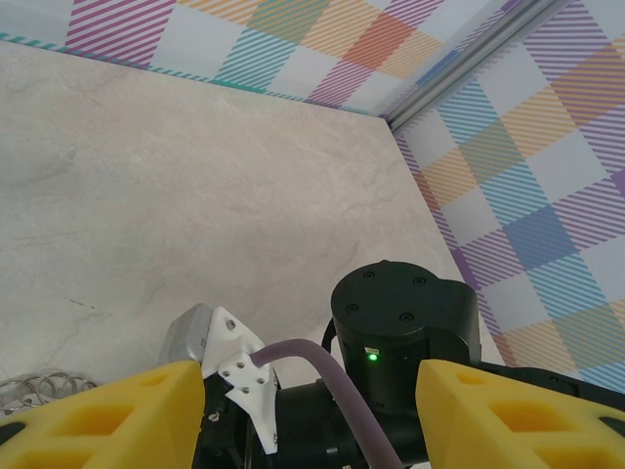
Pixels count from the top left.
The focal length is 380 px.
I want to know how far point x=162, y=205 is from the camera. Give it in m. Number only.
0.372
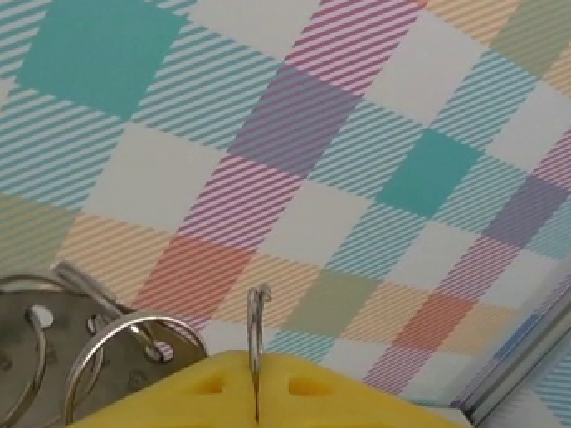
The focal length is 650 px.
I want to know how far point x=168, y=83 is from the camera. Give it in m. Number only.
0.466
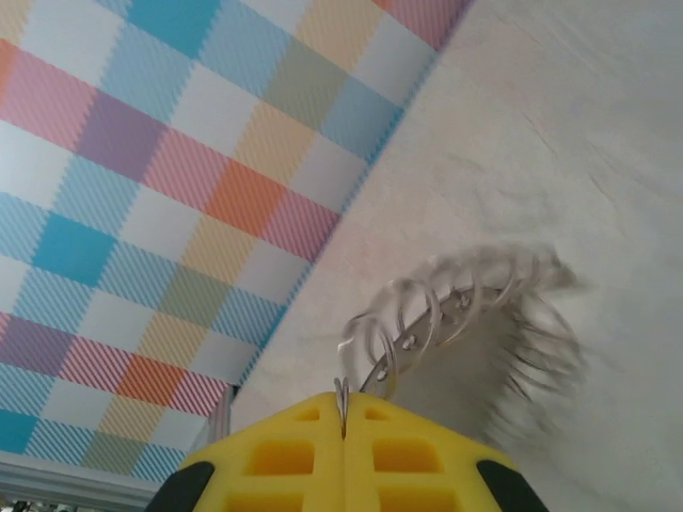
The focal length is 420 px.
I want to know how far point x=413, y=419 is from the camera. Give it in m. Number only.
0.077
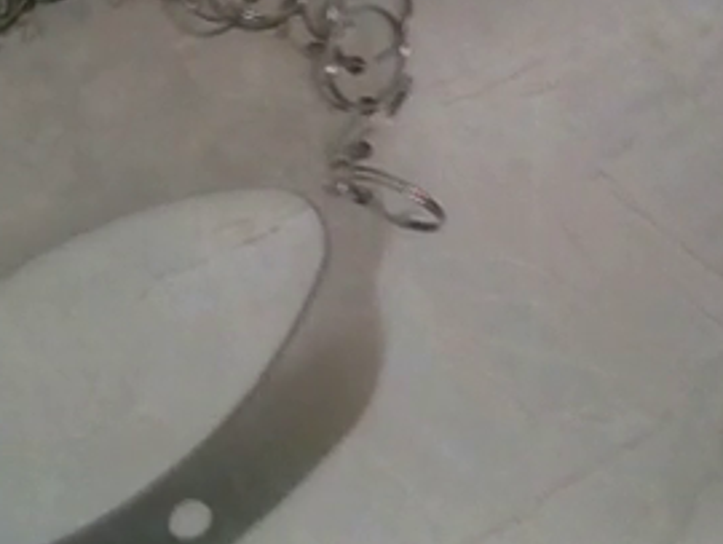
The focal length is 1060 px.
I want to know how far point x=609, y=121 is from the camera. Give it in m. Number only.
0.243
